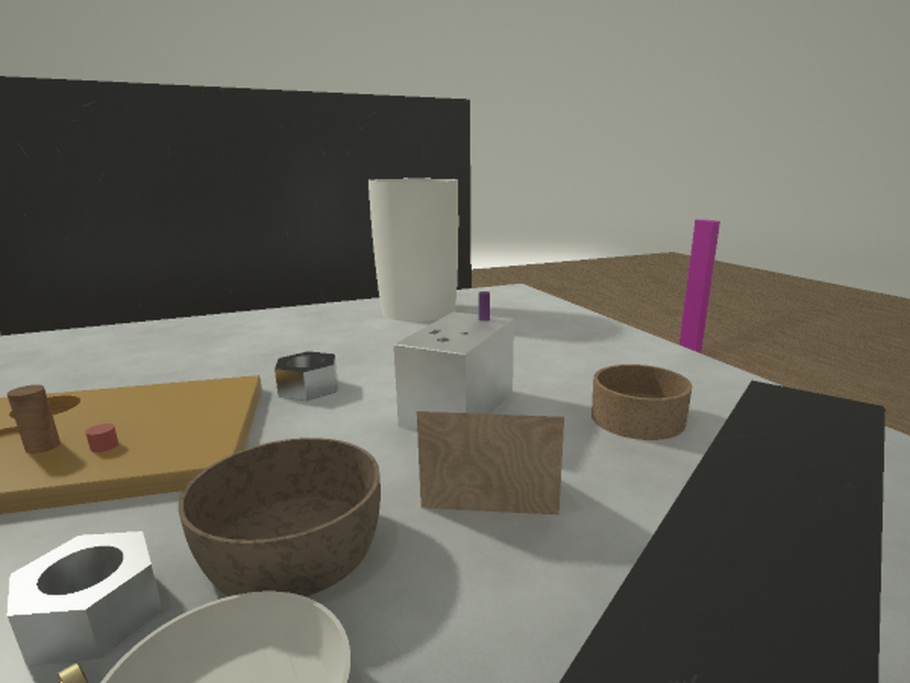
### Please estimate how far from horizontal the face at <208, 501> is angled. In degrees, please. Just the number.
83

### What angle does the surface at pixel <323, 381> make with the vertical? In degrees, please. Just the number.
0

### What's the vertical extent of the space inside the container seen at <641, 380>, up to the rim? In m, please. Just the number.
0.02

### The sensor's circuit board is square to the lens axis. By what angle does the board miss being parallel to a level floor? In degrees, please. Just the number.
72

